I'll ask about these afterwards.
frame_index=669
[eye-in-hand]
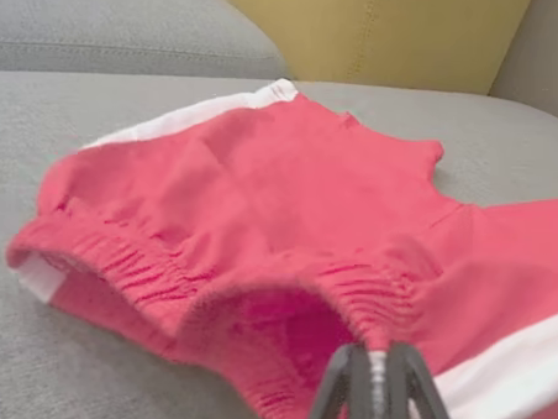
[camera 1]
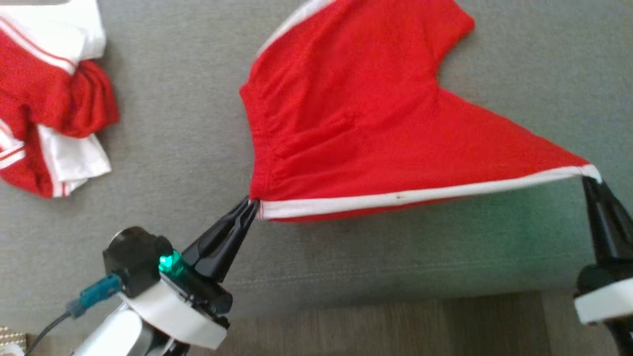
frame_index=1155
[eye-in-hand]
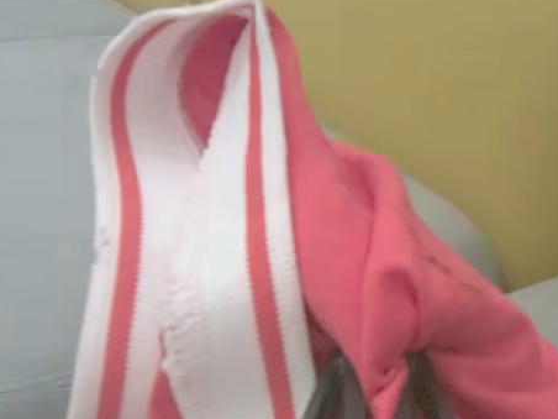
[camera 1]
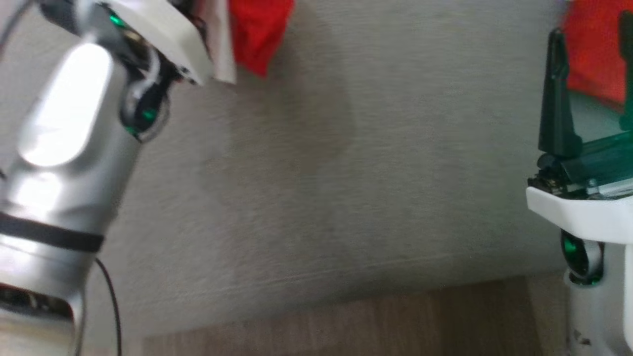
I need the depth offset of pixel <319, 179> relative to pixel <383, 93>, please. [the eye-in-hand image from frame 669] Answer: About -24 cm.
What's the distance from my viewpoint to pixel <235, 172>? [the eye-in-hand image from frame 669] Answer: About 32 cm.
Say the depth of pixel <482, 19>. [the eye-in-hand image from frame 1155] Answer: About 67 cm.
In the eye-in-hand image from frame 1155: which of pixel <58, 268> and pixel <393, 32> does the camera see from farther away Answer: Pixel <393, 32>.
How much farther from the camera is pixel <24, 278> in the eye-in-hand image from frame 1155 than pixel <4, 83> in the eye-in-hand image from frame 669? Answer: 13 cm.
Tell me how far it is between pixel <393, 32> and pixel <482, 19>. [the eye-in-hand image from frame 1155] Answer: About 17 cm.
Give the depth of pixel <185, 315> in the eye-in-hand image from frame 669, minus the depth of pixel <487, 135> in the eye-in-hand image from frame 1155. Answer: -51 cm.
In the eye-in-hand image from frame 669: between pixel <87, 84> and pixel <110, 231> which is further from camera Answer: Pixel <87, 84>.
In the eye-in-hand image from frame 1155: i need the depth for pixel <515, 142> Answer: About 64 cm.
